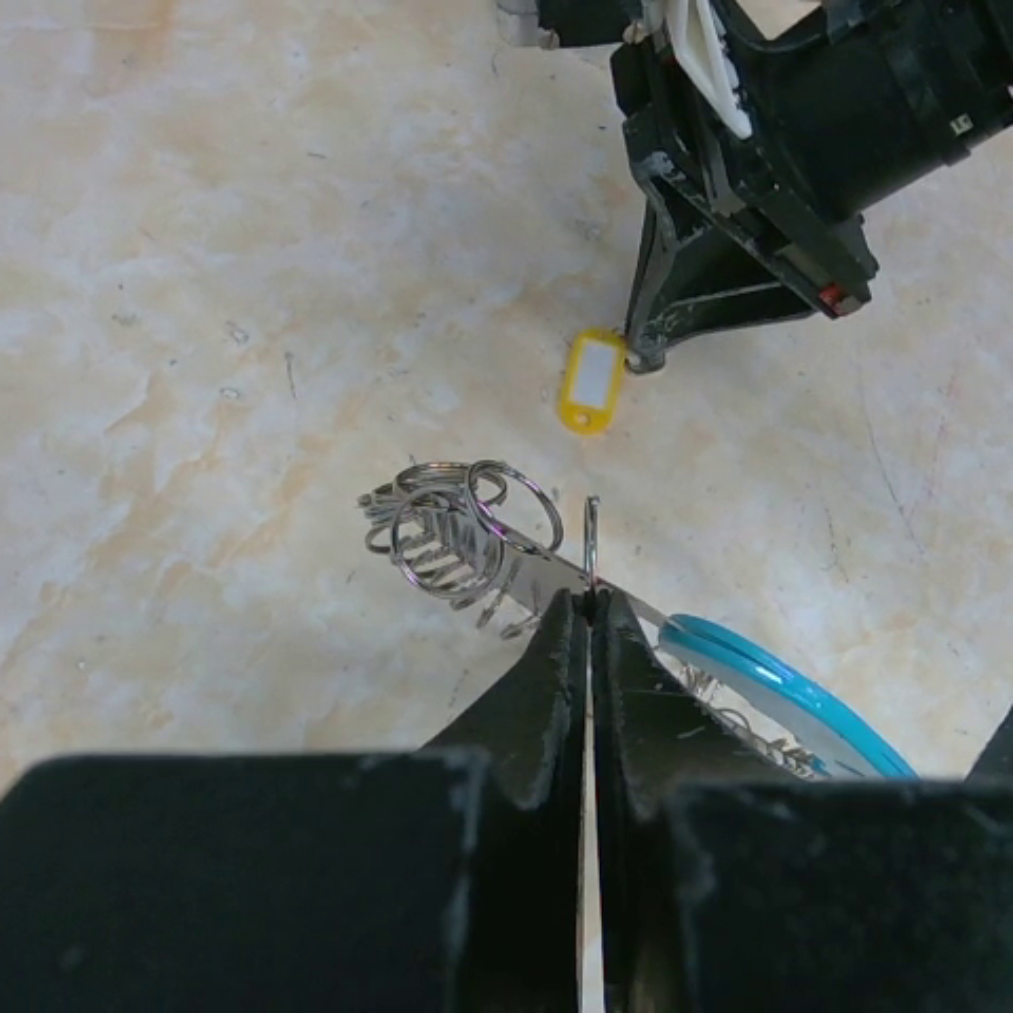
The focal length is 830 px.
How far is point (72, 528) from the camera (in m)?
0.263
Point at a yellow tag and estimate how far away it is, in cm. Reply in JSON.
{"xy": [594, 370], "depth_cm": 33.5}
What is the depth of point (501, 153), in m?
0.365
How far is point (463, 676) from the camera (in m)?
0.279
